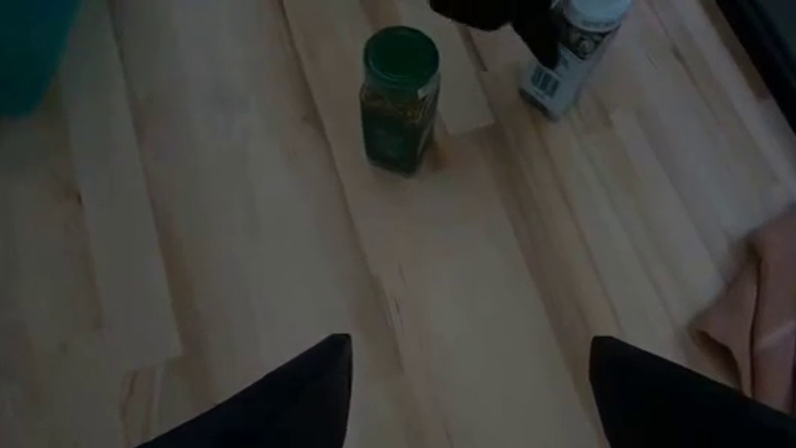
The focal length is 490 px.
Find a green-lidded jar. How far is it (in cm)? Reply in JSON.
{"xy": [402, 54], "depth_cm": 28.4}
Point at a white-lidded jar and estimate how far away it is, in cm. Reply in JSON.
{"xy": [589, 24], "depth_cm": 31.0}
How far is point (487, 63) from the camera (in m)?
0.417
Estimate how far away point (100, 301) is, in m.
0.336
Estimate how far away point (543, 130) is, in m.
0.403
